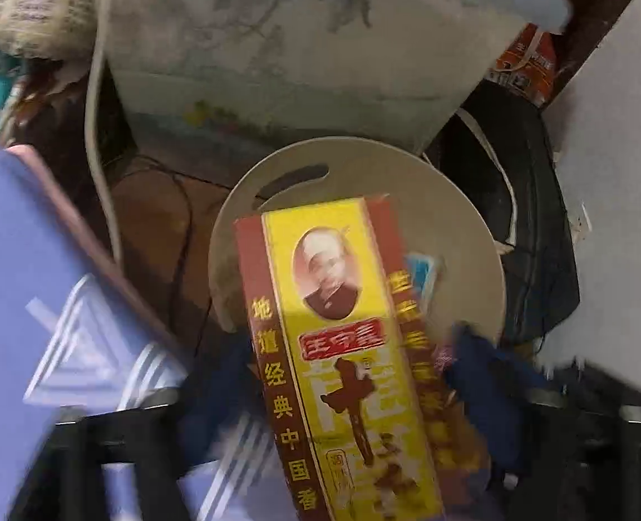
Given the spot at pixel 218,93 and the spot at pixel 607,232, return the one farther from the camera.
spot at pixel 607,232
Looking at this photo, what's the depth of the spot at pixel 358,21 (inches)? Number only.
8.2
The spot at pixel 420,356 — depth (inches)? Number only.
4.1
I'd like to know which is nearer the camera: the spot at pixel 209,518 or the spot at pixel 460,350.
spot at pixel 460,350
